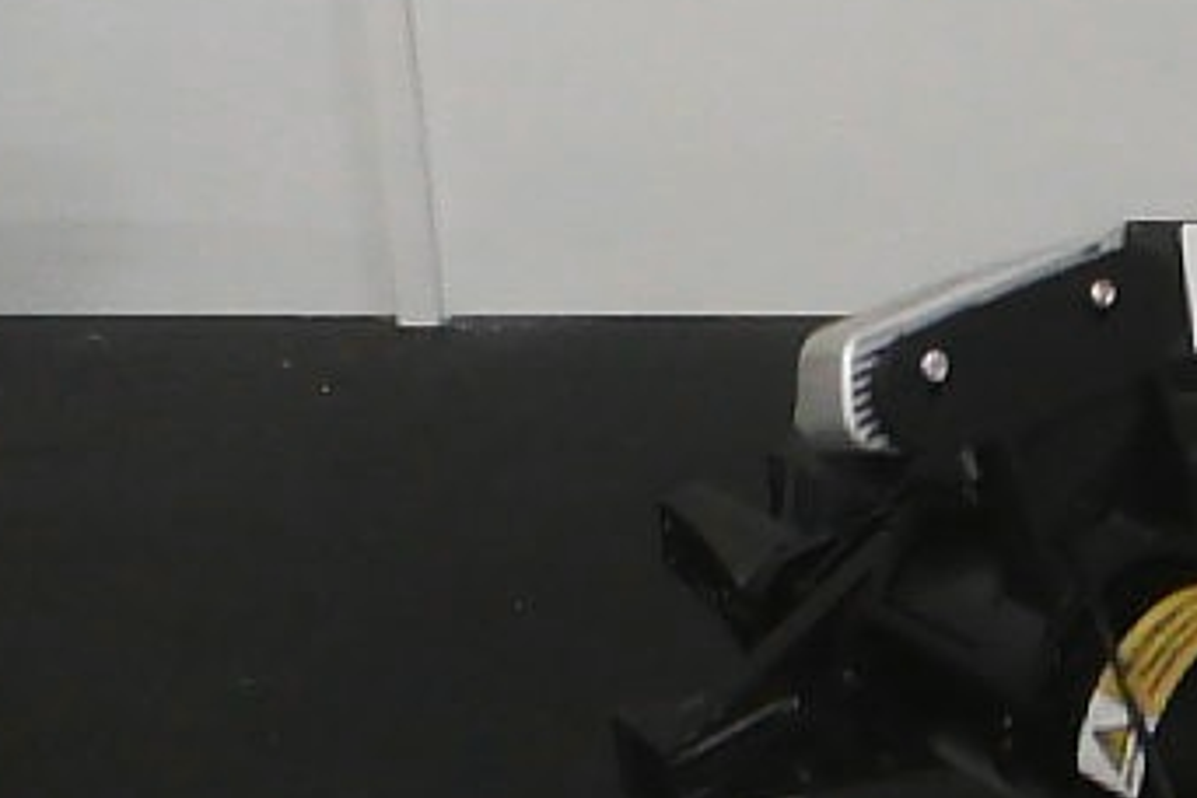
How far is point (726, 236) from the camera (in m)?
1.06
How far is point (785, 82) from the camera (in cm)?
101.6
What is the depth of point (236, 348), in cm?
105.2
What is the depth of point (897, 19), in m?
1.00
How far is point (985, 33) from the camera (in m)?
1.00
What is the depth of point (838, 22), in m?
1.00
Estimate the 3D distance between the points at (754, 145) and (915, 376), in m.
0.73
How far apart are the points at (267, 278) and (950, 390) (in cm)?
84.8
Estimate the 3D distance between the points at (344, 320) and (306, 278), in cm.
3.6
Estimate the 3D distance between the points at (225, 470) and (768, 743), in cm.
65.9
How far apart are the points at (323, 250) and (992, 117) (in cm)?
42.1
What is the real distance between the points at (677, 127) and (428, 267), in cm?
17.8
